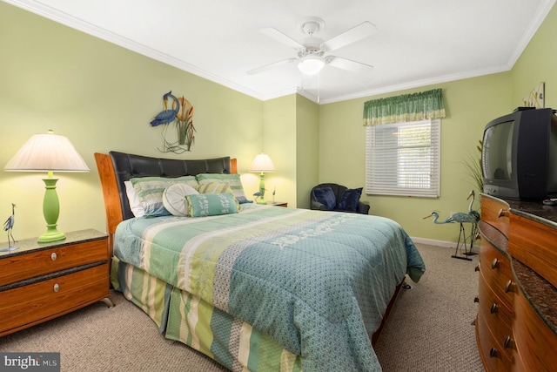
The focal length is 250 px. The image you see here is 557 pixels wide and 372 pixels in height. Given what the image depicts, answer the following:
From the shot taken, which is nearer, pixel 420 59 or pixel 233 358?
pixel 233 358

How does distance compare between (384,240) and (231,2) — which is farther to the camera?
(231,2)

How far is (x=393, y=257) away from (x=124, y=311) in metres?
2.24

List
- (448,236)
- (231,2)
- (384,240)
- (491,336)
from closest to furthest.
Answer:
(491,336), (384,240), (231,2), (448,236)

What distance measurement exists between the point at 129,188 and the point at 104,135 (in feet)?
1.99

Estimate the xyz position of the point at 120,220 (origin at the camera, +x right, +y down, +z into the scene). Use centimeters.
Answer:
(-161, 36, 251)

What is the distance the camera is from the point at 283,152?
14.4 feet

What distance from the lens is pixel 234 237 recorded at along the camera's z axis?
5.30 feet

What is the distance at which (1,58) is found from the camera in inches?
77.0

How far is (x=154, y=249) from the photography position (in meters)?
1.81

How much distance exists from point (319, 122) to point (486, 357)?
13.8 ft

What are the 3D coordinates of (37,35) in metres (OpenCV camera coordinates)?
(-2.09, -1.30, 2.13)

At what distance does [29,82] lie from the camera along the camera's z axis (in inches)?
82.1

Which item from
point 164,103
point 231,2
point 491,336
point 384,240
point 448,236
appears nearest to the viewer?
point 491,336

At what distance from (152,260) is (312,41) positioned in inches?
91.0

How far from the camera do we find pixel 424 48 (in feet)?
9.37

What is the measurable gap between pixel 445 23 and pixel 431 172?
2.18 meters

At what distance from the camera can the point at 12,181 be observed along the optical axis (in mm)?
2029

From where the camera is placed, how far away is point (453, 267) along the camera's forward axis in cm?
301

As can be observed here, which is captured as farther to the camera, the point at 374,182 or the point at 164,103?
the point at 374,182

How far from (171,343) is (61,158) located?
1619 millimetres

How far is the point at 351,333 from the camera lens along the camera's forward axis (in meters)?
1.03

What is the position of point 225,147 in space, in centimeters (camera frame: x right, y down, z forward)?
(-83, -60, 385)
